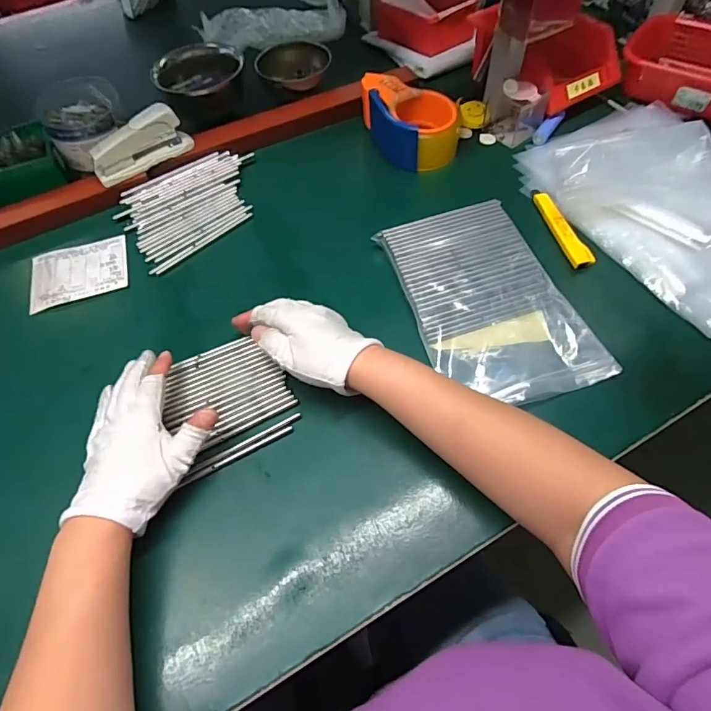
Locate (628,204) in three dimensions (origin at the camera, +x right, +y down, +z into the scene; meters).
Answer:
(0.296, -0.164, 0.500)

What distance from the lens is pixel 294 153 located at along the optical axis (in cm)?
62.7

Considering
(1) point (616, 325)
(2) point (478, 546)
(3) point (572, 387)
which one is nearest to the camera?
(2) point (478, 546)

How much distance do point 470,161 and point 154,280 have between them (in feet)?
1.387

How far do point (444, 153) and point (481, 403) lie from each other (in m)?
0.381

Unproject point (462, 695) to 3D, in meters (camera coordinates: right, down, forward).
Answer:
(0.063, 0.202, 0.274)

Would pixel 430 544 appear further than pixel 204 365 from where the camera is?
No

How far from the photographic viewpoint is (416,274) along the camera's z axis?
479 millimetres

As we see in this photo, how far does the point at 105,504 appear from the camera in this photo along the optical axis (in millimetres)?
340

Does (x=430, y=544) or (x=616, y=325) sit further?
(x=616, y=325)

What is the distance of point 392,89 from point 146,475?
1.747ft

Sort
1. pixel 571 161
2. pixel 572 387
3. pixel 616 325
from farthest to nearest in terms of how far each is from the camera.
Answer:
pixel 571 161 → pixel 616 325 → pixel 572 387

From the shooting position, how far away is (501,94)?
0.601 meters

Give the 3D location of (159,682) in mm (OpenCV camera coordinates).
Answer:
(-135, 225, 317)

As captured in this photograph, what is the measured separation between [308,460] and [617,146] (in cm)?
48.9

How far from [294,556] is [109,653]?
13.3cm

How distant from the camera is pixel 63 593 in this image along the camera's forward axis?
0.306 metres

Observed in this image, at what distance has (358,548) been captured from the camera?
1.181 feet

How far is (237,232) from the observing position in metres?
0.557

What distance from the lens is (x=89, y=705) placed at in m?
0.279

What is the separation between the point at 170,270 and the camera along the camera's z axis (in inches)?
20.90
